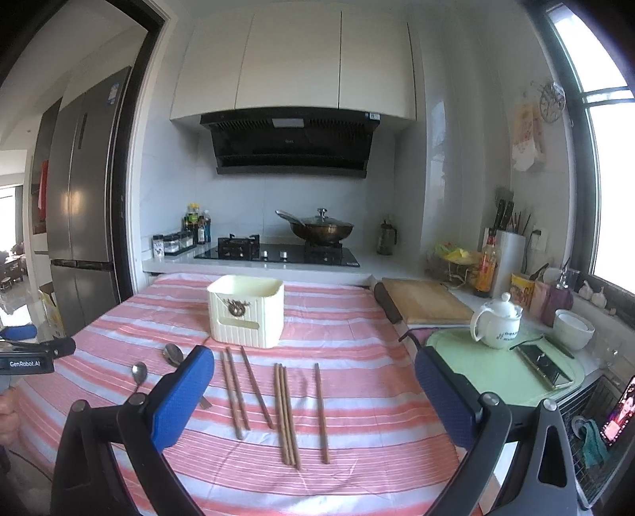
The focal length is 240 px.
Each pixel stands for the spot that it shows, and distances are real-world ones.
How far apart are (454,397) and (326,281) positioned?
2.864ft

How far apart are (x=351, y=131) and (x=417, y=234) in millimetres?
645

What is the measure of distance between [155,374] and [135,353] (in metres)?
0.10

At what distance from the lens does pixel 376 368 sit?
46.2 centimetres

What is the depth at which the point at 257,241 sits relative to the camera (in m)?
1.30

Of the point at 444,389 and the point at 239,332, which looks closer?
the point at 444,389

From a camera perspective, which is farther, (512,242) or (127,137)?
(127,137)

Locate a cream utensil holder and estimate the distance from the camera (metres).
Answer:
[245, 311], 0.495 metres

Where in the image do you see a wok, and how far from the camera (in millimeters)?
(320, 230), 1093 millimeters

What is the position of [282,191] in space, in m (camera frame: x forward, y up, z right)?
(1.422, 0.501, -0.190)

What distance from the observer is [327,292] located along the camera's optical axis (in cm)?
87.6

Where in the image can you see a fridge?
[83, 222]

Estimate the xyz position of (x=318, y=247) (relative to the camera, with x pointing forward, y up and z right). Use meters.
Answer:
(1.162, 0.127, 0.024)

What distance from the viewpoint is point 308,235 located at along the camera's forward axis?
1125 mm

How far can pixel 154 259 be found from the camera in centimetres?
98.3

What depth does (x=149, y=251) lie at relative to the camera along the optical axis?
39.36 inches

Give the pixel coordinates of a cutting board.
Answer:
[424, 305]

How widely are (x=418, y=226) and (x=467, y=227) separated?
0.23 m

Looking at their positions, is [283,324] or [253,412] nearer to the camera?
[253,412]

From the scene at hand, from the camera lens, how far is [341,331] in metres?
0.61

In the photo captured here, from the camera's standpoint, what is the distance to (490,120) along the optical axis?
0.67 meters
